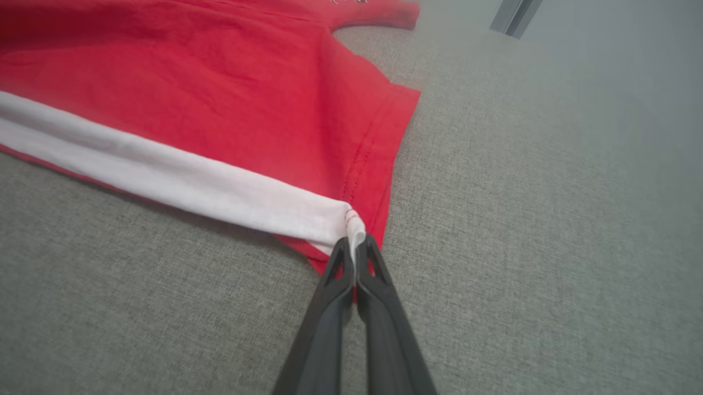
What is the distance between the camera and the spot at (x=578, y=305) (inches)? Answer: 4.9 inches
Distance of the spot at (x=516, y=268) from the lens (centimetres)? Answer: 12.9 centimetres
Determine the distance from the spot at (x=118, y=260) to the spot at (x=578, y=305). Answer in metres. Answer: 0.203 metres
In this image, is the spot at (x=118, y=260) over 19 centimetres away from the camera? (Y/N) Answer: N
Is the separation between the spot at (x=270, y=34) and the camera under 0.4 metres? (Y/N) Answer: Y
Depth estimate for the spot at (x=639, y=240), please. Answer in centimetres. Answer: 15.2 centimetres
